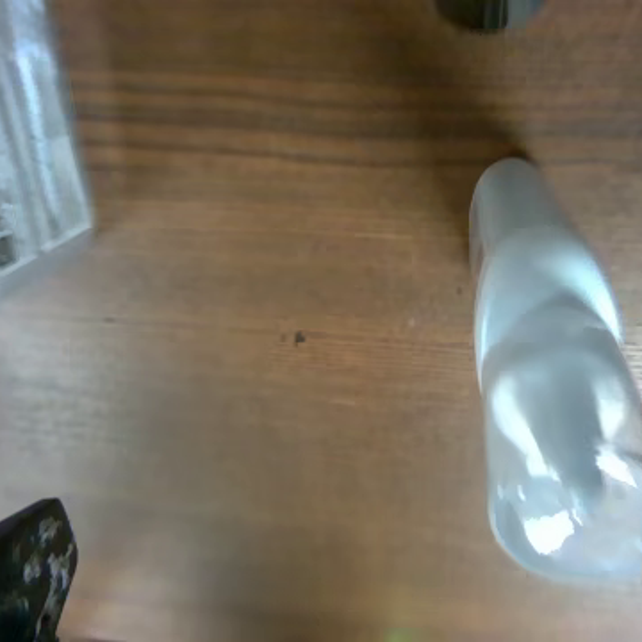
**From the wrist camera view, how far is the white bottle from the fingertips? Roughly is fine.**
4 cm

